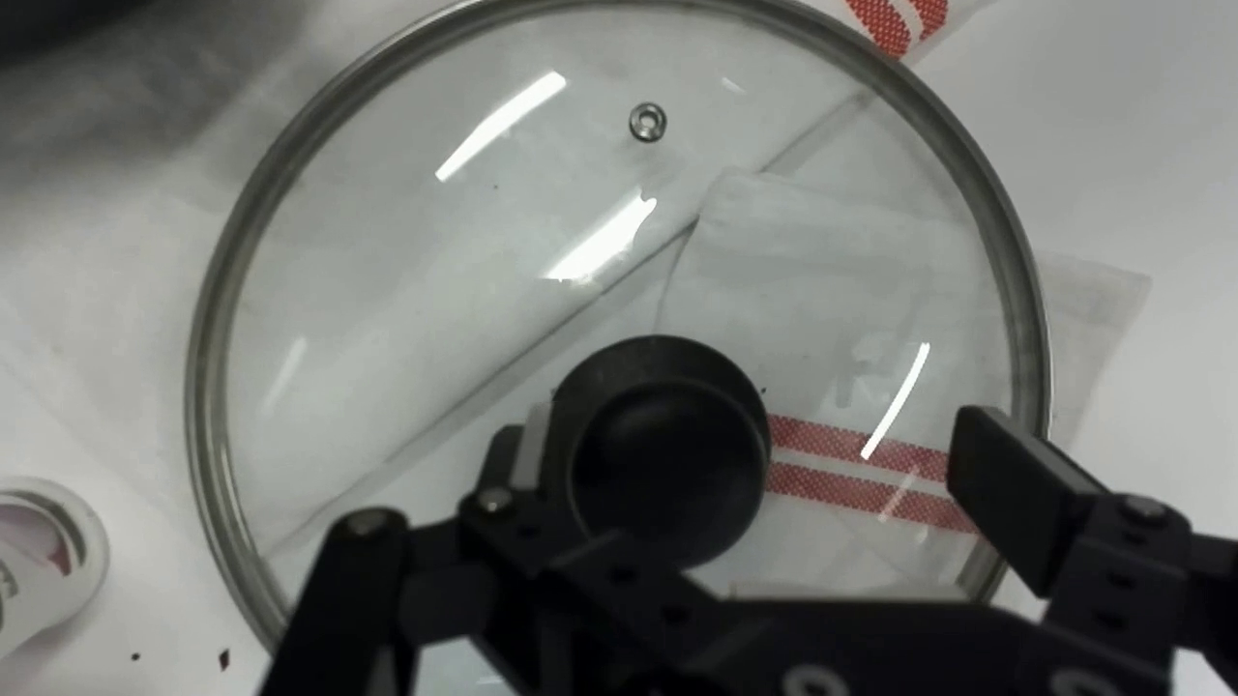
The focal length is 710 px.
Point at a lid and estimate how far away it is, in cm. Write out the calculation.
Position in the image: (586, 175)
Opposite edges: (195, 334), (1034, 279)
Apparent span = sqrt((1034 - 195)^2 + (334 - 279)^2) = 841 px
Real span: about 24.3 cm
Depth = focal length * real span / apparent span = 710 * 24.3 / 841 = 20.5 cm
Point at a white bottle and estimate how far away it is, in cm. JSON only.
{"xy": [53, 537], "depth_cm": 19.1}
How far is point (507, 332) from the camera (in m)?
0.209
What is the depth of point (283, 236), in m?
0.199
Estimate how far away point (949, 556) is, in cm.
23.6
